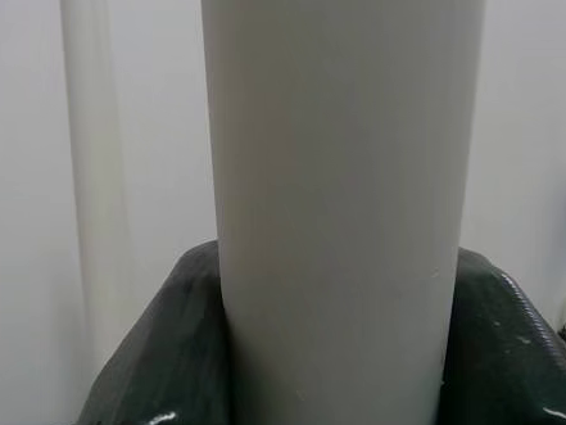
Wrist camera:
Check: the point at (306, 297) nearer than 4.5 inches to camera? yes
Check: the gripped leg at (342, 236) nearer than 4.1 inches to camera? yes
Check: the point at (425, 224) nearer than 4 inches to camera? yes
